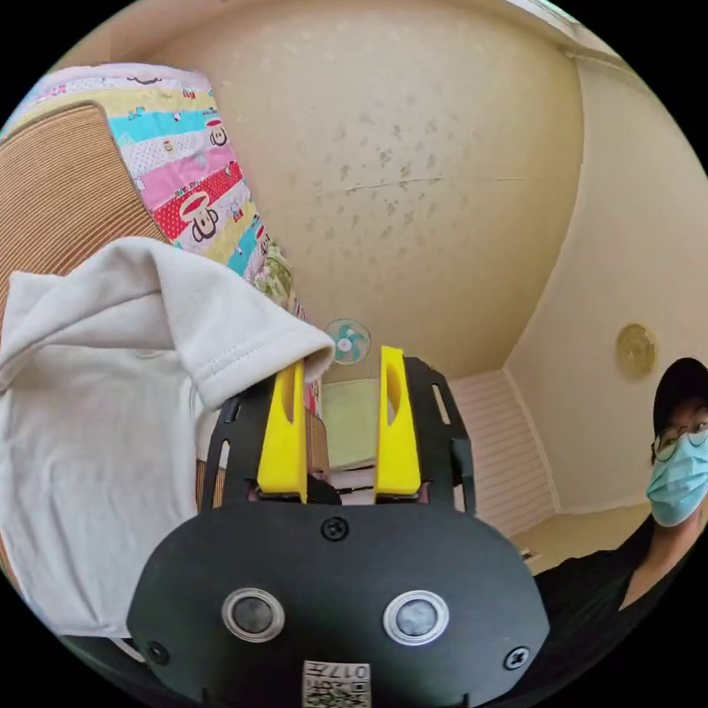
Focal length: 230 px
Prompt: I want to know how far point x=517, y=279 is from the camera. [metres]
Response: ~1.710m

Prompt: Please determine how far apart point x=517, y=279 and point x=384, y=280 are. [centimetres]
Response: ~130.2cm

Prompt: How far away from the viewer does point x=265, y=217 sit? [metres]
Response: ~1.119m

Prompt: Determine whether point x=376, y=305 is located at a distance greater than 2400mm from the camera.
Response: nope

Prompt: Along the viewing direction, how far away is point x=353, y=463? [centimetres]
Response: ~201.4cm

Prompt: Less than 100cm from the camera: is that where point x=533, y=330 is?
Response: nope

